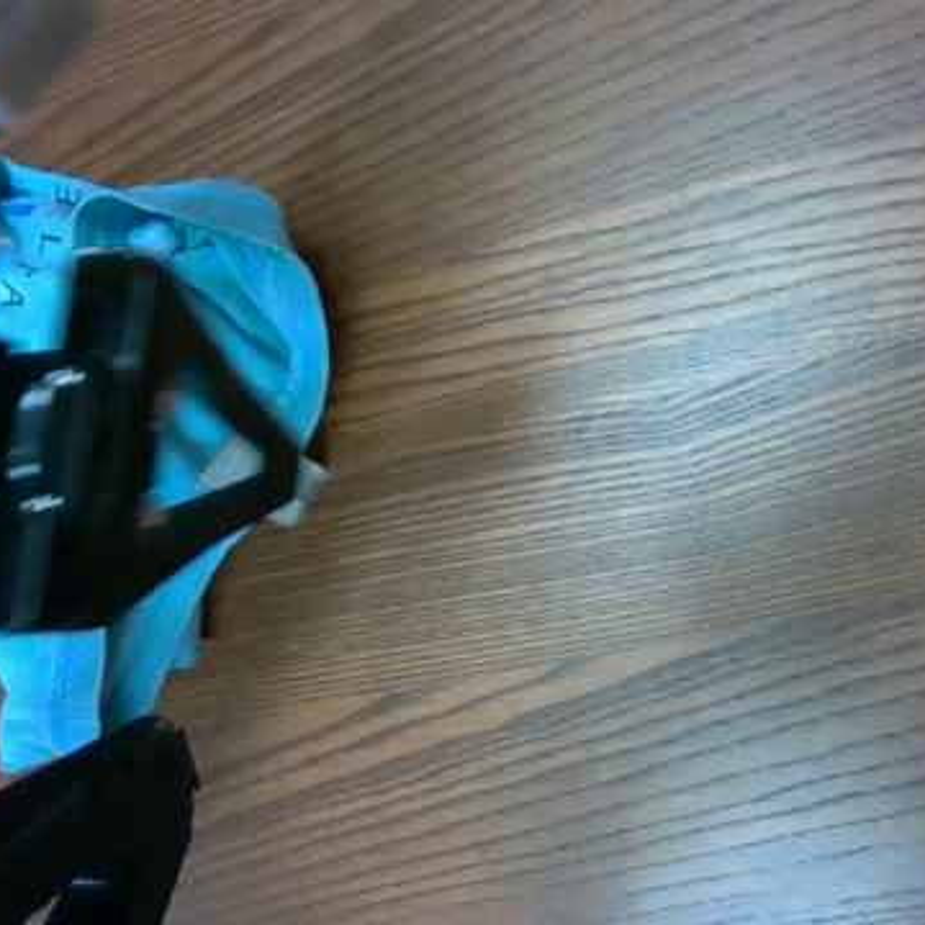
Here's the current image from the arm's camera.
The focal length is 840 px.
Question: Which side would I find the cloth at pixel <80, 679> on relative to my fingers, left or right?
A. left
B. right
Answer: A. left

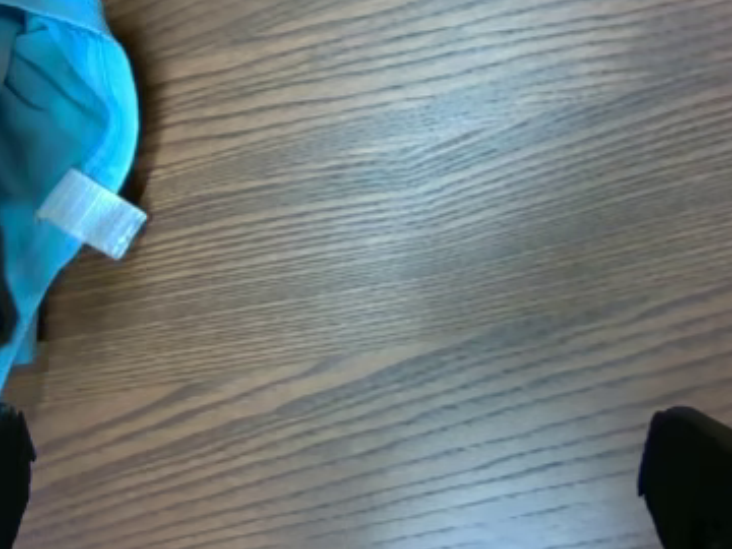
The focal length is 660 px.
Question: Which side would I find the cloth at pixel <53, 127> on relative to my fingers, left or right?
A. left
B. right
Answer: A. left

